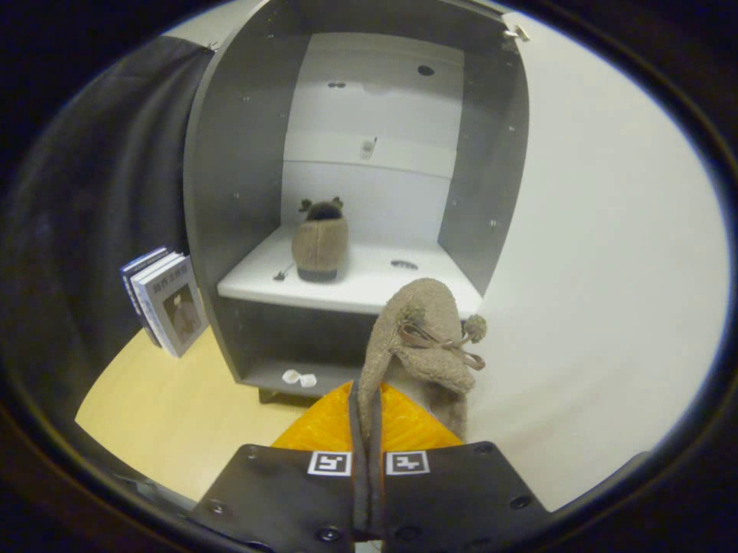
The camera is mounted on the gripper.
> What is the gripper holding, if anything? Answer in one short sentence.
It is holding a fuzzy tan shoe with a bow on it.
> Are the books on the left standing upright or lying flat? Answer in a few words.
Standing upright
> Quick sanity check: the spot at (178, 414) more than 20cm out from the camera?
Yep.
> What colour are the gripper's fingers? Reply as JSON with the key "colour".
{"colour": "orange"}
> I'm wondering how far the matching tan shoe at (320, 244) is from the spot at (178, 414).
The distance is about 50.4cm.
